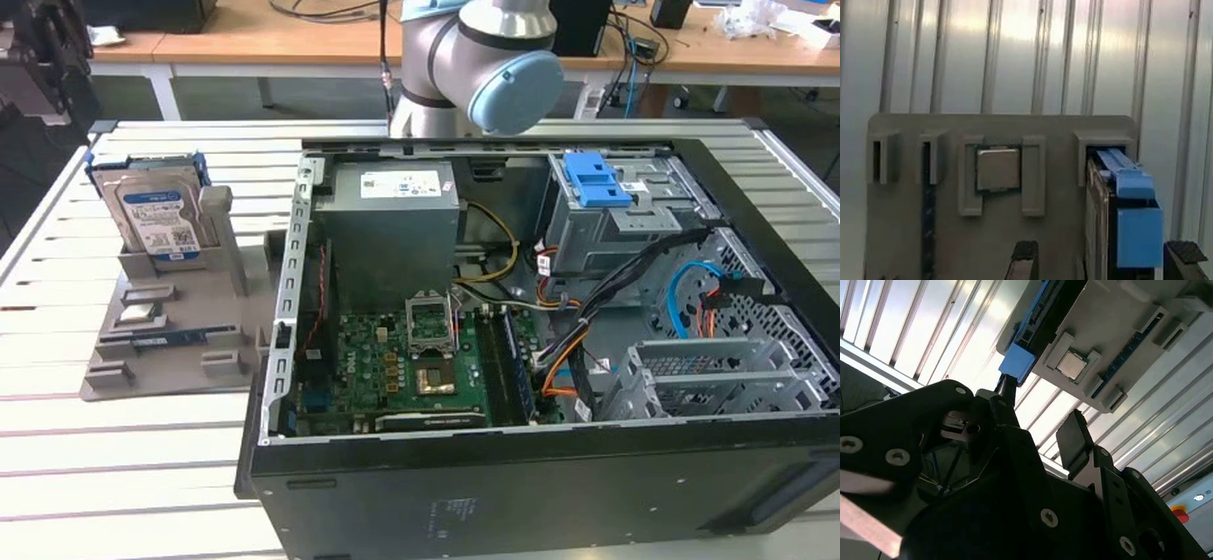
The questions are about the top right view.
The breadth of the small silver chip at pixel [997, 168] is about 3.2cm.
